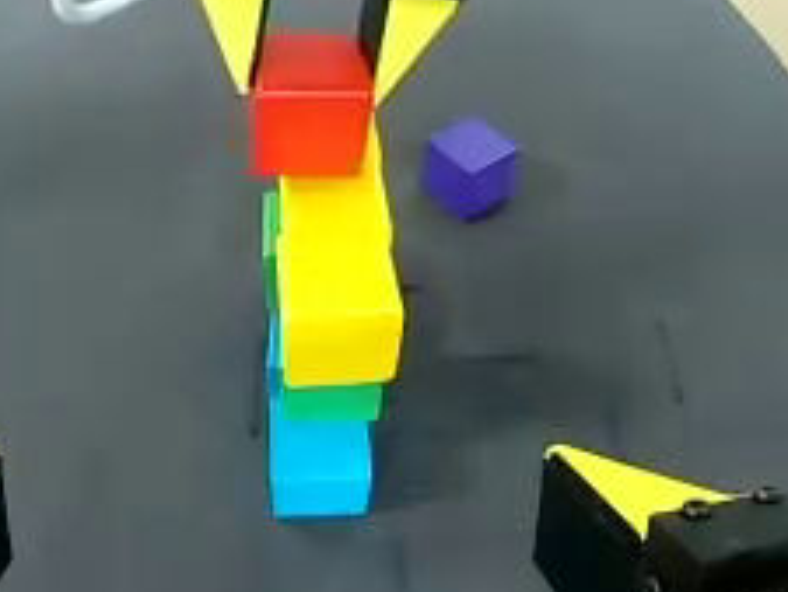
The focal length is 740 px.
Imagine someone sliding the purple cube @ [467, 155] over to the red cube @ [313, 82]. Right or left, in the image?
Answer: left
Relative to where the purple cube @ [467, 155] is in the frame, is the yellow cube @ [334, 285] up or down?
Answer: down
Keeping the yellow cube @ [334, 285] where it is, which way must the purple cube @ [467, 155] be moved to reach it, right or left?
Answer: left
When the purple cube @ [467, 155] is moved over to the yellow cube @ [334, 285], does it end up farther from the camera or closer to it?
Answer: closer
